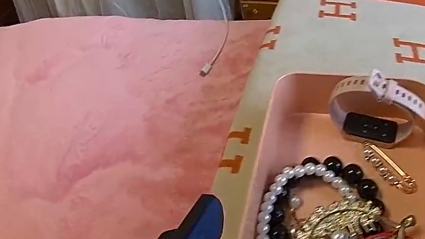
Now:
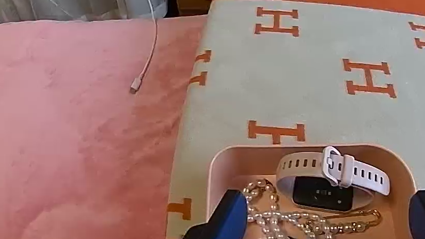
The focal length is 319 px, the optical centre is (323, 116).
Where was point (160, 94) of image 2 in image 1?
[228, 77]
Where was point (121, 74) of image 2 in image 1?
[193, 60]
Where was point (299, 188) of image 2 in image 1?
[350, 122]
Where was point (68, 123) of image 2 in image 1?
[138, 96]
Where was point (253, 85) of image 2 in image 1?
[315, 51]
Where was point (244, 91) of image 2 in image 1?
[306, 55]
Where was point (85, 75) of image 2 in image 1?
[158, 59]
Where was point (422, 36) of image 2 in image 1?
out of view
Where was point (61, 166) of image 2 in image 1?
[125, 130]
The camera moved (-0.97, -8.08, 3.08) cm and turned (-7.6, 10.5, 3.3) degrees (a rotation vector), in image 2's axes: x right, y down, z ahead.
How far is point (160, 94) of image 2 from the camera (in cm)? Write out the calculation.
Same point in image 1: (228, 77)
Lens distortion: too large to triangulate
Depth ≈ 41.1 cm
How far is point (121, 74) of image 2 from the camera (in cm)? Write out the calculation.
Same point in image 1: (193, 60)
Lens distortion: too large to triangulate
Depth ≈ 42.1 cm
